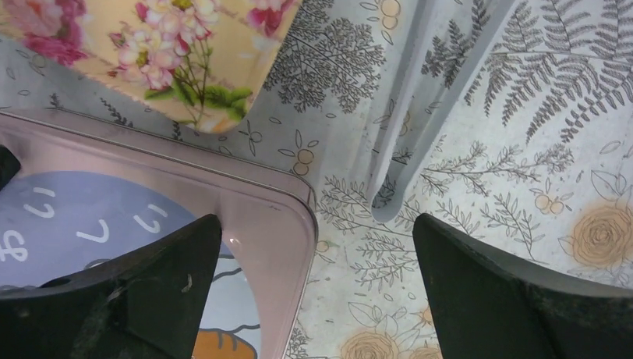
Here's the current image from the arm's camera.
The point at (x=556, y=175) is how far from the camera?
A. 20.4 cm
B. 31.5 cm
A
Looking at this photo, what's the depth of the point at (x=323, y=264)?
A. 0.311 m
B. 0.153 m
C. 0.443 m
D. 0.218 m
D
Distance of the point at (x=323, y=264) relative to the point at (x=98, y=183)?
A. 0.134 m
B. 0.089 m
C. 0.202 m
A
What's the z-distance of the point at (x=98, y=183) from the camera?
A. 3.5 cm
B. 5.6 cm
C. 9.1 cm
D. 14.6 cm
D
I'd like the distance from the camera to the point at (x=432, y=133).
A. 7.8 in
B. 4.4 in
A
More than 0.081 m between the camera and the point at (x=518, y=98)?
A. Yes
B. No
A
